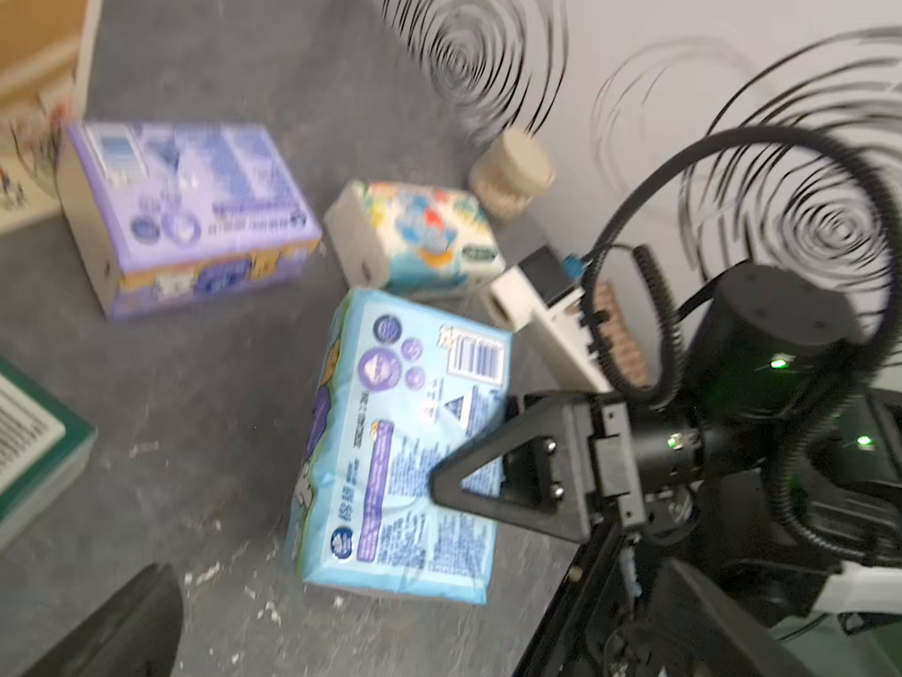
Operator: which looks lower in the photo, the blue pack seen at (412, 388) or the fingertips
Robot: the fingertips
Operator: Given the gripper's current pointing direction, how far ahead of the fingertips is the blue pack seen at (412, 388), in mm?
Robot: 156 millimeters
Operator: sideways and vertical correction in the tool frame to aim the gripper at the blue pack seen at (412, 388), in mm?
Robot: 4 millimeters left; 76 millimeters down
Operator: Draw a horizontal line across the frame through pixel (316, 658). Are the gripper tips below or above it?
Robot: above
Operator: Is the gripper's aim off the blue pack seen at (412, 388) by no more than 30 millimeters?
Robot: no
